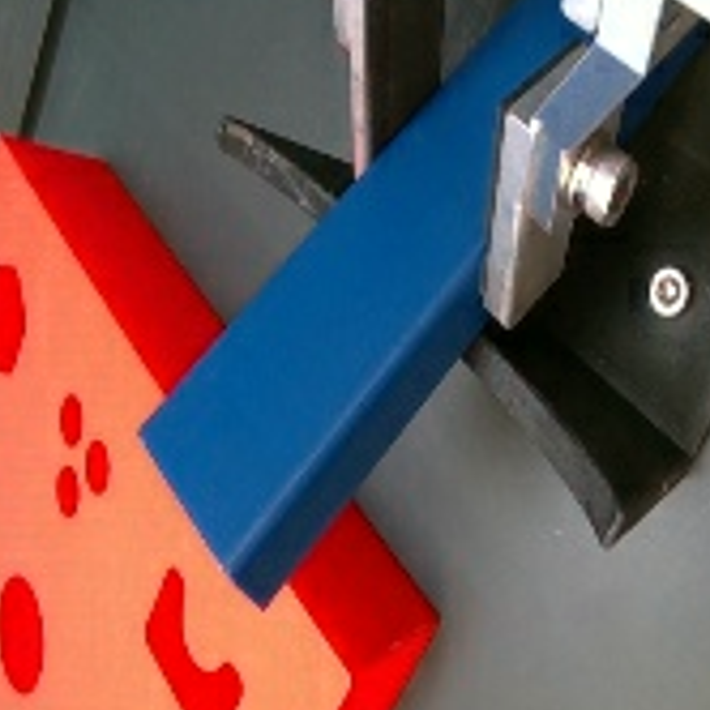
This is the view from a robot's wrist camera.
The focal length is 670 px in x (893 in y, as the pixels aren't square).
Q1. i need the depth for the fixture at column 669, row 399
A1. About 6.7 inches.

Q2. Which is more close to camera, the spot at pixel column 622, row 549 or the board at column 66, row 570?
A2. Closer: the spot at pixel column 622, row 549

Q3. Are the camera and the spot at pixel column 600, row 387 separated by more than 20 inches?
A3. no

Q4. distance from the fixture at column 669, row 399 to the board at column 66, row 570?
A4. Estimated: 8.5 inches.

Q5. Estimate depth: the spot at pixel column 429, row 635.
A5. 8.5 inches or so.

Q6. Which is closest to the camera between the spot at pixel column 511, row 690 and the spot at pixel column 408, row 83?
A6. That's the spot at pixel column 408, row 83.

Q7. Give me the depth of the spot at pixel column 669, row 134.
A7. Maybe 6.7 inches.

